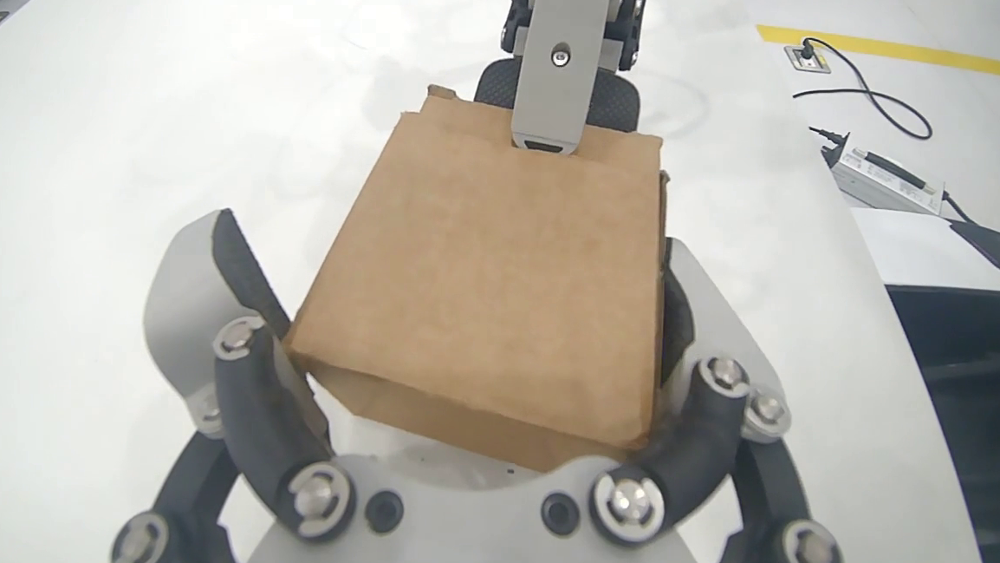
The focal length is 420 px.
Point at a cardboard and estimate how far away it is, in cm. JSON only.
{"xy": [483, 304], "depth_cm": 9.3}
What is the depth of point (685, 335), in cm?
9.3
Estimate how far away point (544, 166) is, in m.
0.120
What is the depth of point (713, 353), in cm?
8.4
